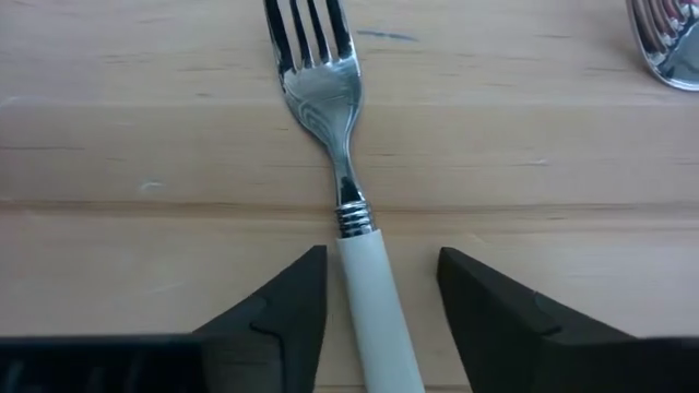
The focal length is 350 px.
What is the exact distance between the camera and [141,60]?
100 mm

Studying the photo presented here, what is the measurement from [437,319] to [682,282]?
7.4 centimetres

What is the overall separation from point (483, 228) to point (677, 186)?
2.35 inches

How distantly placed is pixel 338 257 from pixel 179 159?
5.3 cm

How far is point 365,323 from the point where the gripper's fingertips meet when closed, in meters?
0.02

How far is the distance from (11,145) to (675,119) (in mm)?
192

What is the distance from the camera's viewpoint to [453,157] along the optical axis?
0.10 metres

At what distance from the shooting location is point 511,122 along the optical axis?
0.10 meters

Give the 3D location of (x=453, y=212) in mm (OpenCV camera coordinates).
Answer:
(29, 4, 102)

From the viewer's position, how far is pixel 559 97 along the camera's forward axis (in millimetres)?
102

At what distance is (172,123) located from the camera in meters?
0.10

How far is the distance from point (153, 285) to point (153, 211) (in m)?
0.02

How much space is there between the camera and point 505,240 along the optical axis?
0.10m

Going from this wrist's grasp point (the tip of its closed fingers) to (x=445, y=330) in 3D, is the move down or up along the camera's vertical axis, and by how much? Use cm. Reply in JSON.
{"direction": "down", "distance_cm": 1.9}

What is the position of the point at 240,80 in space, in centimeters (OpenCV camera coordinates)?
(-3.2, -3.4, 10.0)

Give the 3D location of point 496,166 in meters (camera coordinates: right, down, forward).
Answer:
(0.042, -0.010, 0.102)

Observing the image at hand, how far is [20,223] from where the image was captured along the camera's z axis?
0.10m

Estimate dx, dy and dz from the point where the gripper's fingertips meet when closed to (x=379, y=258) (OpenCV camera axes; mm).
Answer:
(-3, -3, -11)

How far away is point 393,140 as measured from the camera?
10.2cm

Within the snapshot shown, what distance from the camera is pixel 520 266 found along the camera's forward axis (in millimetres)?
103

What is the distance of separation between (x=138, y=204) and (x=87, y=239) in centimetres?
1.8

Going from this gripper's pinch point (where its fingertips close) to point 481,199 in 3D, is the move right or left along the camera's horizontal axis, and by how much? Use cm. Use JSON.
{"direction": "right", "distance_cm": 2.7}
